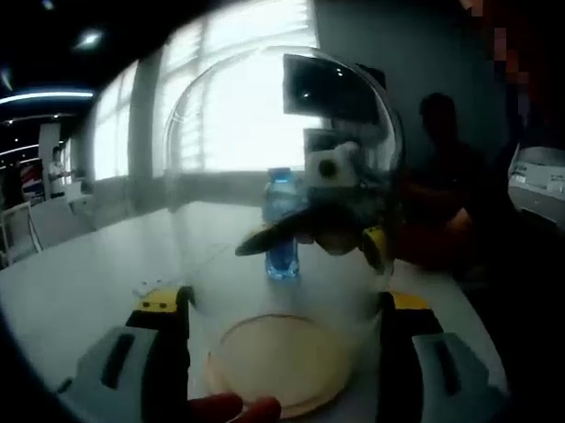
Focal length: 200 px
Of the pair the point at column 194, row 77 and the point at column 322, row 196, the one farther out is the point at column 194, row 77.
The estimated depth of the point at column 300, row 272 from the camera is 15.4 inches.
The z-distance from the camera to the point at column 188, row 251 is 19.1 inches.
The range from the camera to the point at column 351, row 306 is 10.7 inches.
Between the point at column 152, row 125 and the point at column 325, row 46, the one more in the foreground is the point at column 325, row 46.
The point at column 188, row 251 and the point at column 325, row 46 sit about 60.0 inches from each other.
